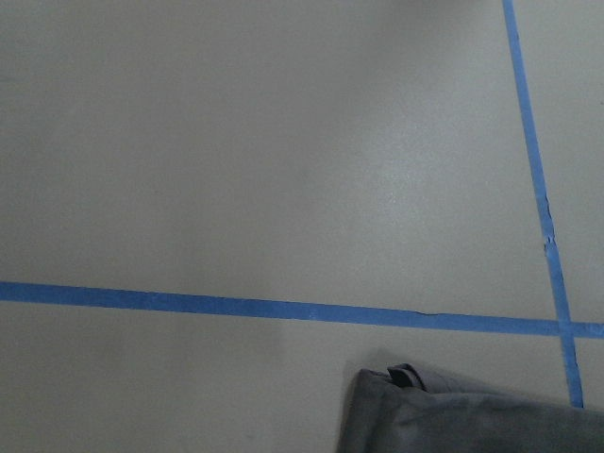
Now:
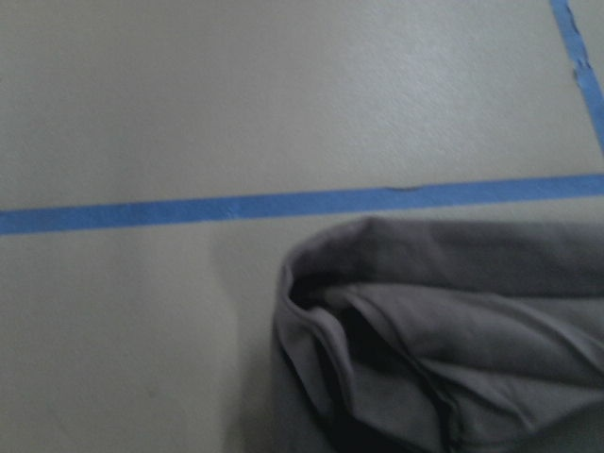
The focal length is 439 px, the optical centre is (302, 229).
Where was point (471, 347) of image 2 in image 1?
[460, 431]
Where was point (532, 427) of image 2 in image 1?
out of view
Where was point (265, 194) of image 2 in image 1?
[335, 305]
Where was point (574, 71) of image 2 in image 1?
[544, 245]
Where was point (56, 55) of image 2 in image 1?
[198, 178]
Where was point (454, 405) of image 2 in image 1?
out of view
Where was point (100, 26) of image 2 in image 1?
[230, 161]
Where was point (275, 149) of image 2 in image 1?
[344, 273]
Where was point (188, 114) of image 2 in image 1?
[287, 238]
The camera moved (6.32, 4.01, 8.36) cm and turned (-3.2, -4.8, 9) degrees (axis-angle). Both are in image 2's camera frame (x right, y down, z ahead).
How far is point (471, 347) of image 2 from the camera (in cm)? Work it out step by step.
Same point in image 1: (460, 431)
Lens distortion: small
Without the rotation = (460, 431) rotated by (3.2, 4.8, -9) degrees = (527, 379)
Disparity in x = 527 - 471 = 56 px
Pixels from centre = 527 - 302 = 225 px
Depth = (focal length * move right - pixels from centre * move ahead) / disparity = (439 * 6.32 - 225 * 8.36) / 56 = (2774.48 - 1881) / 56 = 893.48 / 56 = 16.0 cm
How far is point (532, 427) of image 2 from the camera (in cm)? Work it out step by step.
Same point in image 1: out of view, so can't triangulate
Depth ≈ 15.5 cm
